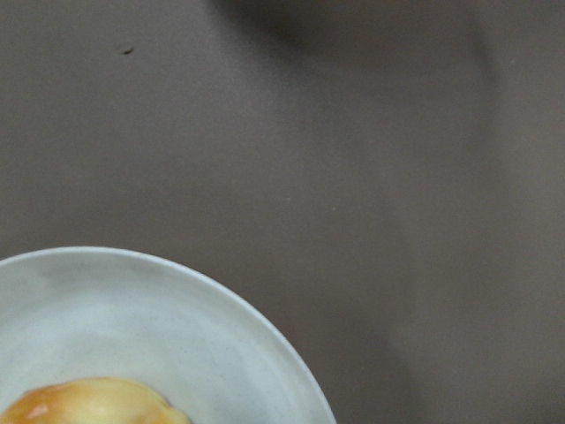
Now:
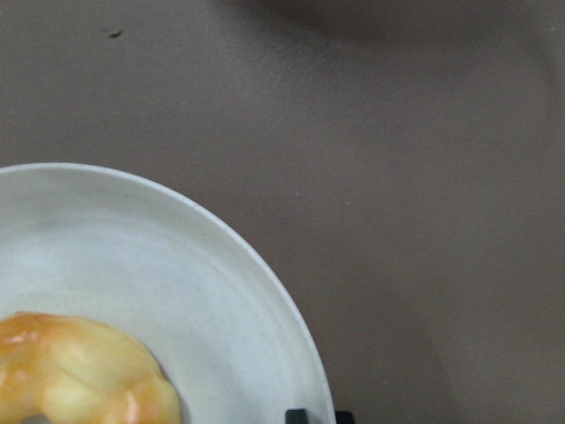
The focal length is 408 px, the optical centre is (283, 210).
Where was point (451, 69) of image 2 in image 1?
[425, 93]
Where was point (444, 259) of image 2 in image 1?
[416, 258]
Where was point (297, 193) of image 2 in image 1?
[288, 199]
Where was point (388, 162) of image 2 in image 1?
[369, 172]
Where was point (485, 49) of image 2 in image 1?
[454, 77]
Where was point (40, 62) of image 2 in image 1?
[56, 73]
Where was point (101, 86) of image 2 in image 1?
[113, 97]
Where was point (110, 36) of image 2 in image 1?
[123, 53]
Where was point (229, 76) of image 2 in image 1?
[230, 92]
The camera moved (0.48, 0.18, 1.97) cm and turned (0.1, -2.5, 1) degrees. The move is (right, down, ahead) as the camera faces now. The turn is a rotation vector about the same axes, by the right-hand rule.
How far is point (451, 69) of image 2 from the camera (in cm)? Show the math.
Same point in image 1: (425, 93)
Lens distortion: small
With the camera's turn undone = (425, 93) rotated by (-0.1, 2.5, -1) degrees = (443, 89)
Disparity in y = 89 - 69 = 20 px
Pixels from centre = 89 - 210 = -121 px
Depth = (focal length * move down - pixels from centre * move ahead) / disparity = (408 * 0.18 - (-121) * 1.97) / 20 = (73.44 - (-238.37)) / 20 = 311.81 / 20 = 15.6 cm
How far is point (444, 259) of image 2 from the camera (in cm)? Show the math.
Same point in image 1: (416, 258)
Lens distortion: small
With the camera's turn undone = (416, 258) rotated by (-0.1, 2.5, -1) degrees = (437, 257)
Disparity in x = 437 - 444 = -7 px, too small to triangulate
Depth by eye ~ 15.6 cm
